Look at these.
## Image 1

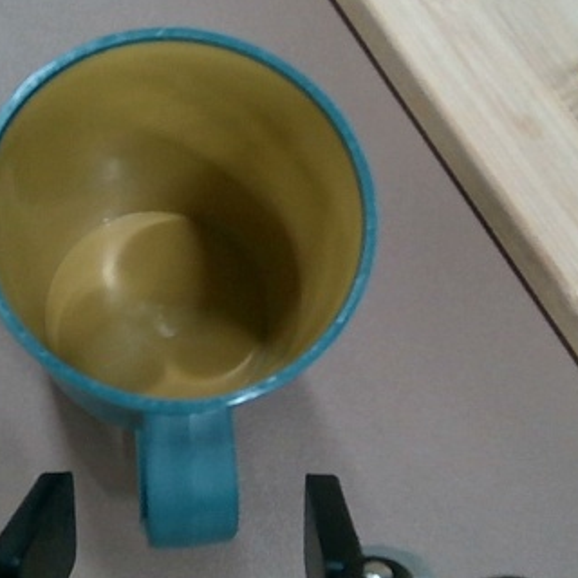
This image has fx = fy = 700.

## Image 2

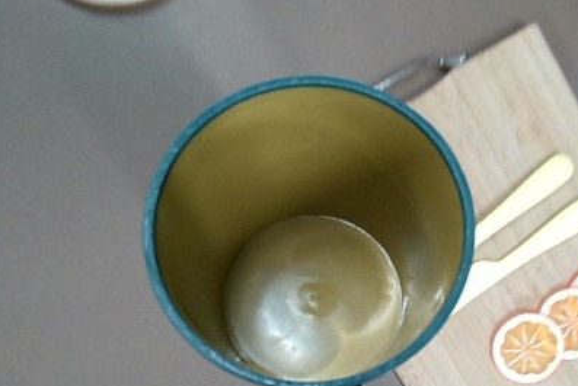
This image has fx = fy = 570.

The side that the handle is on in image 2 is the right.
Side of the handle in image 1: left.
